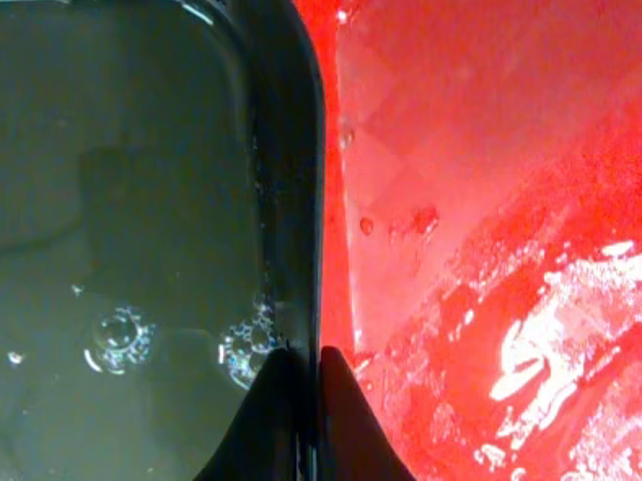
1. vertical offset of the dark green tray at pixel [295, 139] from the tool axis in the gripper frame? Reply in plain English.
The TCP, moving up or down in the gripper's frame to center on the dark green tray at pixel [295, 139], needs to go 0.036 m up.
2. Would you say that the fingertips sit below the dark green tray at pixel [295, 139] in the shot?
Yes.
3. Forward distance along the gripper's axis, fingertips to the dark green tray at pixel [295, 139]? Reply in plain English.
Along the gripper's pointing direction, the dark green tray at pixel [295, 139] lies ahead of the fingertips by 0.024 m.
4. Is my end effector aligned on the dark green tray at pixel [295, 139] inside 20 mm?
No
